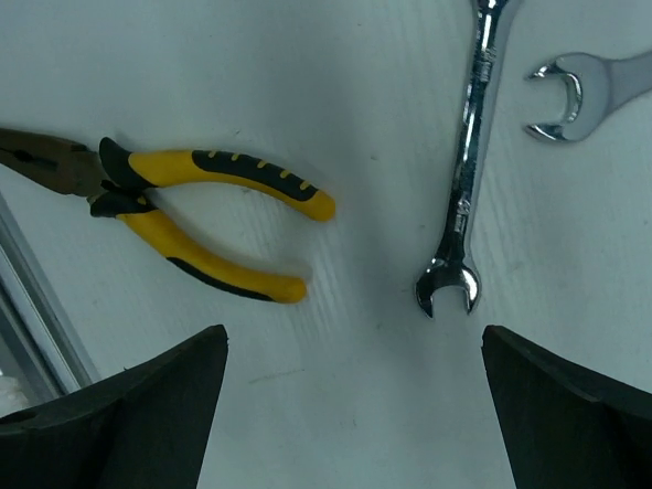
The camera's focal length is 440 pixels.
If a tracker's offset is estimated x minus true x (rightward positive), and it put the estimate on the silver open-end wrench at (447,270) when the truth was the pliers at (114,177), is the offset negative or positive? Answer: positive
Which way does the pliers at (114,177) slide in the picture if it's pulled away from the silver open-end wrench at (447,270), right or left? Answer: left
